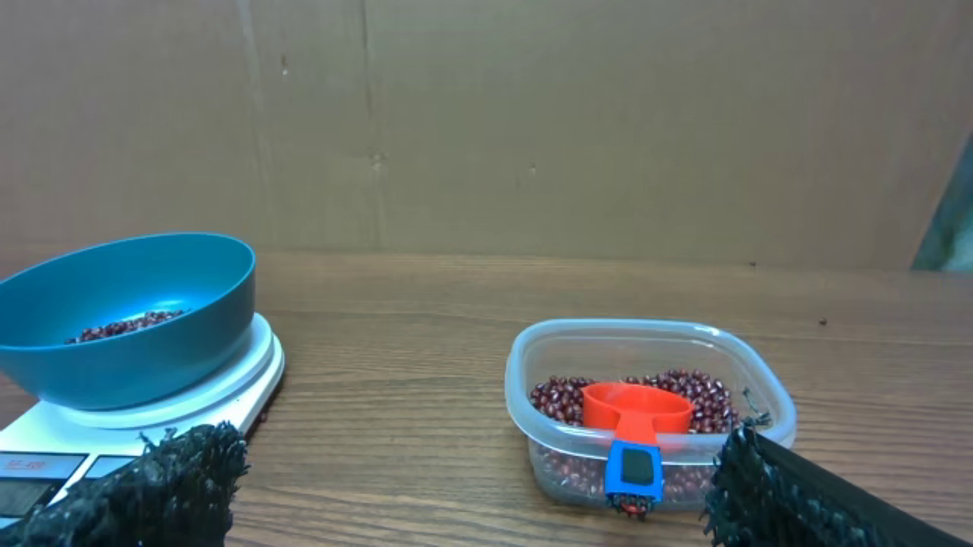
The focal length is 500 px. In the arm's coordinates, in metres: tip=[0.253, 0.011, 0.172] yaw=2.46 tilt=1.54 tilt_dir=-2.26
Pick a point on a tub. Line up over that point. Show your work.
Tub: pixel (558, 473)
Spot straight below the gripper: below the picture
Gap right in the picture: about 0.043 m
Gap up in the picture: about 0.129 m
Picture right, in the arm's axes = (cos(yaw), sin(yaw)) = (cos(2.46), sin(2.46)) = (-0.777, 0.630)
Picture up, in the arm's axes = (-sin(yaw), cos(yaw)) = (-0.630, -0.777)
Move = gap right * picture right + gap up * picture up = 0.043 * (-0.777, 0.630) + 0.129 * (-0.630, -0.777) = (-0.115, -0.073) m
Goal = tip + move = (0.253, 0.011) + (-0.115, -0.073) = (0.138, -0.062) m
Distance to move = sqrt((-0.115)^2 + (-0.073)^2) = 0.136 m
Lined up before the move (within 0.02 m)? 0.136 >= 0.02, so no
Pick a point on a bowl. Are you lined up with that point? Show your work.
Bowl: pixel (128, 316)
Spot straight below the gripper: below the picture
Gap right in the picture: about -0.292 m
Gap up in the picture: about 0.276 m
Picture right, in the arm's axes = (cos(yaw), sin(yaw)) = (cos(2.46), sin(2.46)) = (-0.777, 0.630)
Picture up, in the arm's axes = (-sin(yaw), cos(yaw)) = (-0.630, -0.777)
Move = gap right * picture right + gap up * picture up = -0.292 * (-0.777, 0.630) + 0.276 * (-0.630, -0.777) = (0.053, -0.398) m
Goal = tip + move = (0.253, 0.011) + (0.053, -0.398) = (0.306, -0.387) m
Distance to move = sqrt(0.053^2 + (-0.398)^2) = 0.402 m
Lined up (within 0.02 m)? 0.402 >= 0.02, so no
